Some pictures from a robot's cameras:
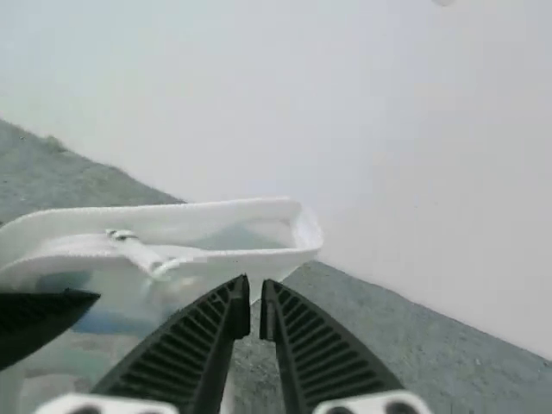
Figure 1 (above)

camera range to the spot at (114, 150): 21.2 inches
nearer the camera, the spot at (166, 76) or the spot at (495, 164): the spot at (495, 164)
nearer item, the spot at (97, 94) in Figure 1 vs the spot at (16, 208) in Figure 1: the spot at (16, 208) in Figure 1
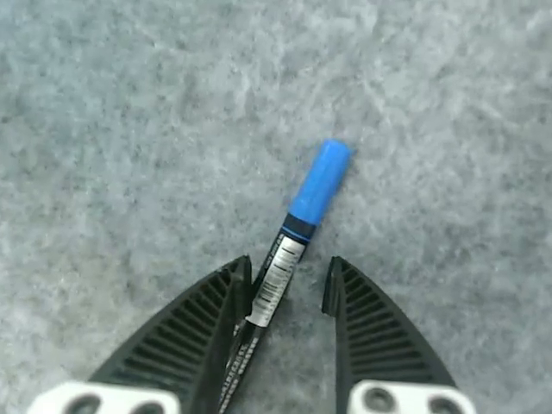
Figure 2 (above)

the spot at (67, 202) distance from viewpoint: 5.3 inches
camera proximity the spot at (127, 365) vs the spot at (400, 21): the spot at (127, 365)
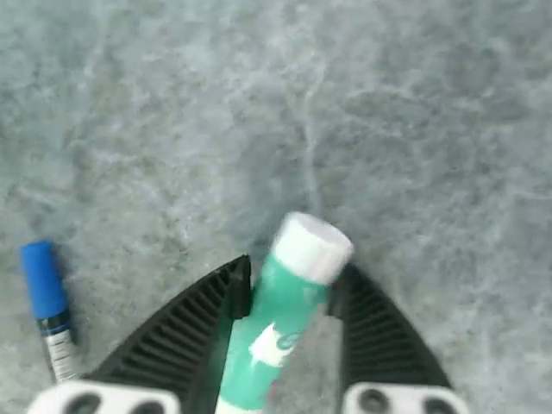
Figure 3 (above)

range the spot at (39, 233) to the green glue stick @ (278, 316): 3.4 inches
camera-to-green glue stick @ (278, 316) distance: 4.5 inches
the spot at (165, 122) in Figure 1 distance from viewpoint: 20.0 inches
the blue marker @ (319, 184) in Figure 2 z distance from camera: 4.5 inches
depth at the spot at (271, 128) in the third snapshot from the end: 18.6 inches
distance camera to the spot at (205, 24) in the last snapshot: 4.3 inches
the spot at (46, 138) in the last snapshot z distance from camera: 4.9 inches
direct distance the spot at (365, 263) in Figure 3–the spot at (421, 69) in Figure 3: 2.2 inches
